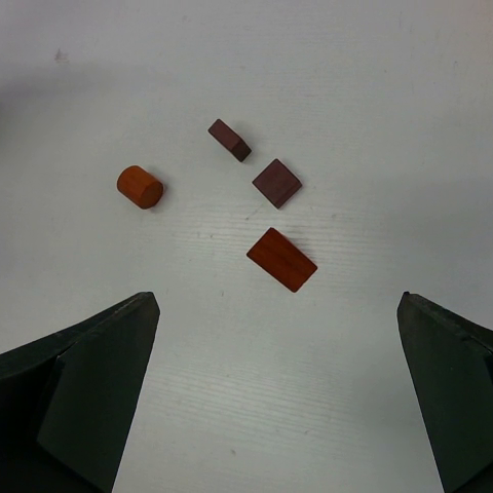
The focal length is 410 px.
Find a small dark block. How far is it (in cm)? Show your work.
Pixel: (220, 130)
Edges: (214, 124), (246, 156)
Apparent span = sqrt((246 - 214)^2 + (156 - 124)^2) = 45 px
Actual span ≈ 3.9 cm
Depth = focal length * actual span / apparent span = 410 * 3.9 / 45 = 35.5 cm
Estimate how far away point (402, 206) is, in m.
0.325
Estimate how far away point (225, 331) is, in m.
0.345
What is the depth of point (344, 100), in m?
0.346
